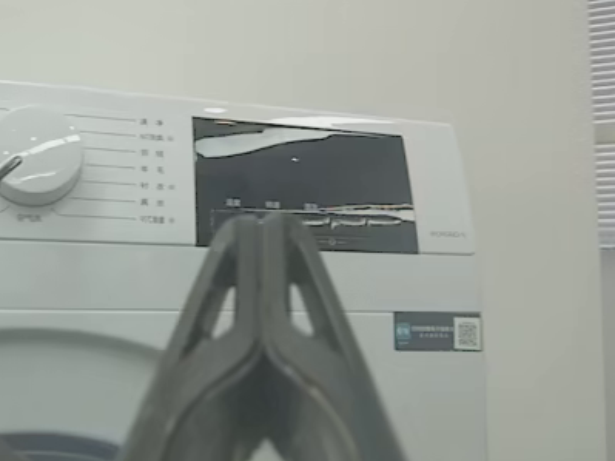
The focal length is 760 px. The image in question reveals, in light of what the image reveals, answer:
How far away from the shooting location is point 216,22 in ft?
3.321

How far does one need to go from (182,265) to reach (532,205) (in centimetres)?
89.8

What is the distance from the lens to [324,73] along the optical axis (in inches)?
42.45

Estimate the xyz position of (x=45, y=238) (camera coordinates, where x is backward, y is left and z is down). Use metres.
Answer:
(-0.433, 0.151, 0.004)

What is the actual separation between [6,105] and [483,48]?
0.906m

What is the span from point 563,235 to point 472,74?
0.310 metres

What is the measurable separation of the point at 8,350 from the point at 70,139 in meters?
0.125

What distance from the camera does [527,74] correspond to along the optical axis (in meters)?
1.233

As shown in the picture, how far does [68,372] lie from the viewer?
1.421ft

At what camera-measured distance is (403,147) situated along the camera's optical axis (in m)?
0.530

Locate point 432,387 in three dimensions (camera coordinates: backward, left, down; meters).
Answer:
(-0.506, -0.081, 0.103)

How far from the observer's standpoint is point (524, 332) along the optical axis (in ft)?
4.079

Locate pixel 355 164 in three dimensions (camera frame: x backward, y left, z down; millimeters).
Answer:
(-514, -32, -45)

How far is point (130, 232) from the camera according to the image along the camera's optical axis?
451 millimetres

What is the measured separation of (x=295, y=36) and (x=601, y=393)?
2.601 feet

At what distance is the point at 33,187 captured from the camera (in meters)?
0.421

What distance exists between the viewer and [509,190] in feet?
4.001
